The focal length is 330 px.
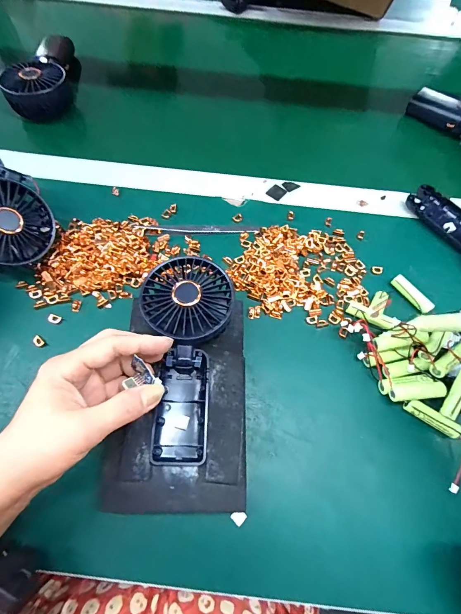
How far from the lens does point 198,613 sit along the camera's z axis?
10.81 inches

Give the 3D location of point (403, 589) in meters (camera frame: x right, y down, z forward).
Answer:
(0.137, 0.223, 0.259)

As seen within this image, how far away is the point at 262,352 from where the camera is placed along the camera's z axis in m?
0.34

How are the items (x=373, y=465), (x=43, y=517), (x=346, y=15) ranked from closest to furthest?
(x=43, y=517)
(x=373, y=465)
(x=346, y=15)

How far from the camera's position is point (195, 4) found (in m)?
0.70

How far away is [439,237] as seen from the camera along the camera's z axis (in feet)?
1.34

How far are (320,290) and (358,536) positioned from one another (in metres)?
0.23

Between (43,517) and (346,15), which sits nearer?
(43,517)

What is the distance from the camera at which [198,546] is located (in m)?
0.27

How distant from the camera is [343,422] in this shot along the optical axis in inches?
12.32

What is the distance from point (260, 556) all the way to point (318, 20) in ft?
3.01

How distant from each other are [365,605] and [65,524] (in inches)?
9.62

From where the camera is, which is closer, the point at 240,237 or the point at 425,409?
the point at 425,409

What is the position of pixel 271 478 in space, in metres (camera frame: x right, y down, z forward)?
(0.037, 0.154, 0.296)

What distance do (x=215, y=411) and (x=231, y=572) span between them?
0.419ft

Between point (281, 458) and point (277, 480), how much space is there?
0.02m

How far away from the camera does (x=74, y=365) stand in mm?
231

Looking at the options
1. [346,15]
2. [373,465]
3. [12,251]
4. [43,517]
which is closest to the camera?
[43,517]

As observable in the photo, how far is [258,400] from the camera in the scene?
320 mm

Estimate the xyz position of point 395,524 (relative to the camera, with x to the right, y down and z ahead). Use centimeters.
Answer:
(14.1, 18.5, 28.0)

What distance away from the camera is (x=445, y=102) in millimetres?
501

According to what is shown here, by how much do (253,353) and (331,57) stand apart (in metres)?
0.79

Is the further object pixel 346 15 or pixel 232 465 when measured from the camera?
pixel 346 15
